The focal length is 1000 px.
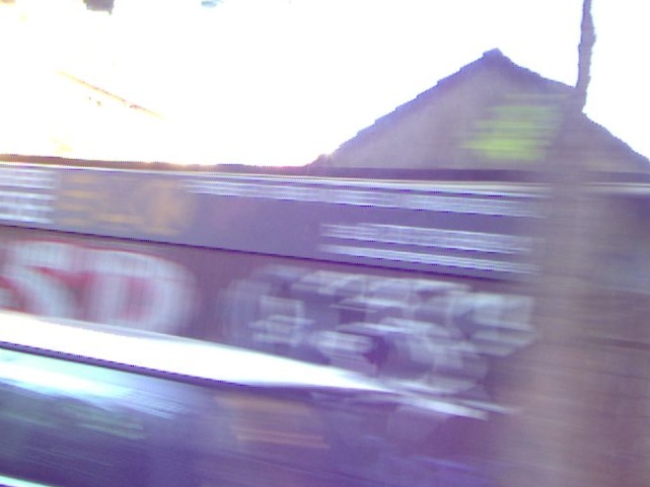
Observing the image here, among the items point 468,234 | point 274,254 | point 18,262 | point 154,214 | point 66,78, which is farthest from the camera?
point 66,78

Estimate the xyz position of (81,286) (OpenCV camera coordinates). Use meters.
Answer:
(-2.13, 0.37, 8.82)

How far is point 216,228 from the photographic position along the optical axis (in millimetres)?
7985

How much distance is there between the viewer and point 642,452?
602 centimetres

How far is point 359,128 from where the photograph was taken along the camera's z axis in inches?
558

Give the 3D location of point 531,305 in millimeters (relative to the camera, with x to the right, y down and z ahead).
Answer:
(1126, 326, 5406)

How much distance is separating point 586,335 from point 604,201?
29.0 inches

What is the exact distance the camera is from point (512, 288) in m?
6.62

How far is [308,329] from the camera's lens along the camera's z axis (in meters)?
7.41

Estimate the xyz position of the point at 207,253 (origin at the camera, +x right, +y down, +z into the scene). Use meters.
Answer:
(-0.94, 0.09, 8.07)

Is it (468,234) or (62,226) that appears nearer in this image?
(468,234)

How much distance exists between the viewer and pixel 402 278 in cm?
705

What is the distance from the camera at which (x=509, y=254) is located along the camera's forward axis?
6.66 m

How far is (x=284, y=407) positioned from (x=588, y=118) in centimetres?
325

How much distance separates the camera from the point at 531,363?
211 inches

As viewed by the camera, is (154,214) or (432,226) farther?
(154,214)

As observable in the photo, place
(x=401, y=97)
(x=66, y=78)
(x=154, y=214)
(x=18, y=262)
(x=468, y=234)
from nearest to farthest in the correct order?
(x=468, y=234)
(x=154, y=214)
(x=18, y=262)
(x=401, y=97)
(x=66, y=78)

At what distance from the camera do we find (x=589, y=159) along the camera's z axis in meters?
5.45

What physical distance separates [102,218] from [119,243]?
267 mm

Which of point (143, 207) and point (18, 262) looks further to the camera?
point (18, 262)

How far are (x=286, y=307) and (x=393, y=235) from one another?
104 cm

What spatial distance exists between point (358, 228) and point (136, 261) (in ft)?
7.11

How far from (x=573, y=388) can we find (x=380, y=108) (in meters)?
8.75
